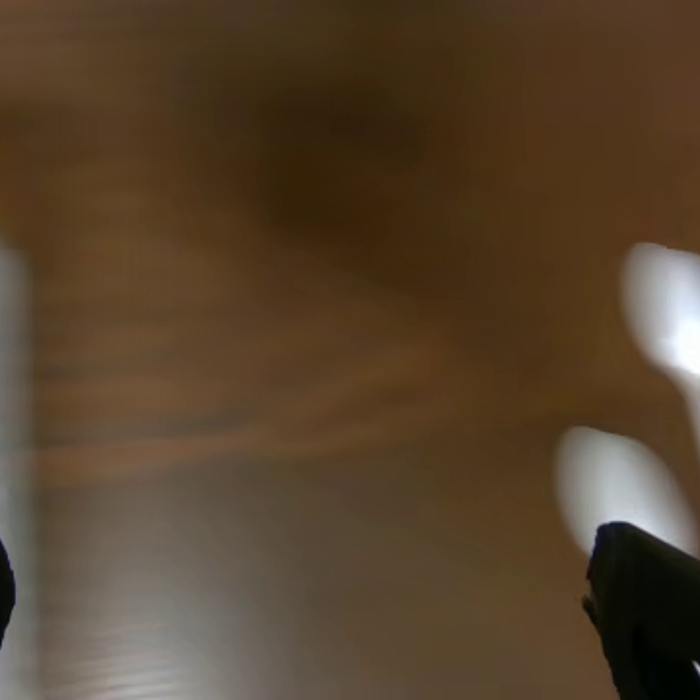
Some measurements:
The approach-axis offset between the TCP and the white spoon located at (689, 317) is 192 mm.
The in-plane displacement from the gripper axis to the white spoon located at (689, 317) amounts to 180 mm to the right and 34 mm down.
